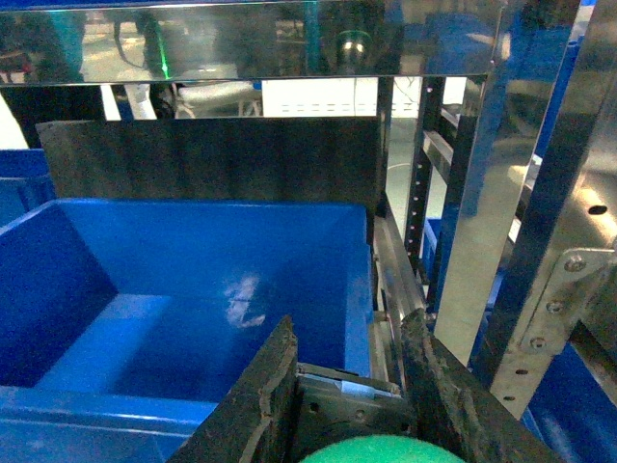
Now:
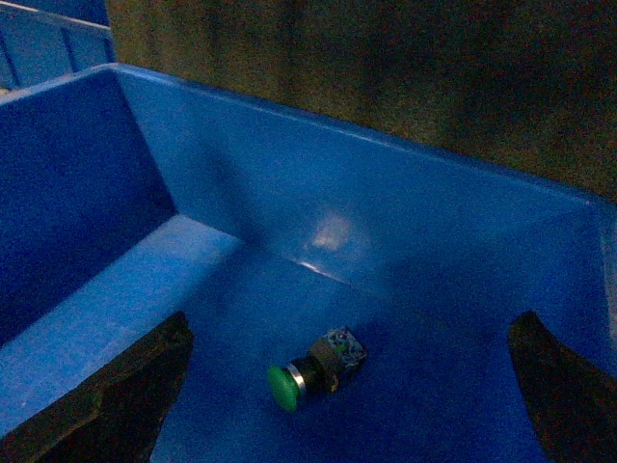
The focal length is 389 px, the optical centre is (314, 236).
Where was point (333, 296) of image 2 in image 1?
[245, 310]
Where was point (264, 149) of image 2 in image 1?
[177, 227]
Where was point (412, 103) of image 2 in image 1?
[256, 182]
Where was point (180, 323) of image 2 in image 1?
on the gripper
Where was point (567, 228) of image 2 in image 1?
[348, 222]
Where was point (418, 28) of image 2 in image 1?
[247, 146]
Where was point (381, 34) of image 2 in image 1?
[229, 151]
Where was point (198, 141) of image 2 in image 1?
[129, 235]
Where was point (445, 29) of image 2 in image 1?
[260, 144]
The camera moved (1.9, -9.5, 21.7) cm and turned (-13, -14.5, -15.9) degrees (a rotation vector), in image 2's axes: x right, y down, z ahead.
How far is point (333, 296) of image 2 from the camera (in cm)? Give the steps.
Same point in image 1: (245, 310)
Lens distortion: small
Without the rotation = (245, 310) rotated by (13, 14.5, 15.9) degrees = (339, 213)
Parallax in y = 213 − 296 = -83 px
Pixels from centre = 213 − 236 = -23 px
Depth = (focal length × move down − pixels from centre × move ahead) / parallax = (389 × (-9.5) − (-23) × 21.7) / (-83) = (-3695.5 − (-499.1)) / (-83) = -3196.4 / (-83) = 38.5 cm
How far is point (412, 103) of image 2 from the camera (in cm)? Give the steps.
Same point in image 1: (256, 182)
Lens distortion: small
Without the rotation = (256, 182) rotated by (13, 14.5, 15.9) degrees = (385, 87)
Parallax in x = 385 − 412 = -27 px
Pixels from centre = 385 − 314 = 71 px
Depth = (focal length × move right − pixels from centre × move ahead) / parallax = (389 × 1.9 − 71 × 21.7) / (-27) = (739.1 − 1540.7) / (-27) = -801.6 / (-27) = 29.7 cm
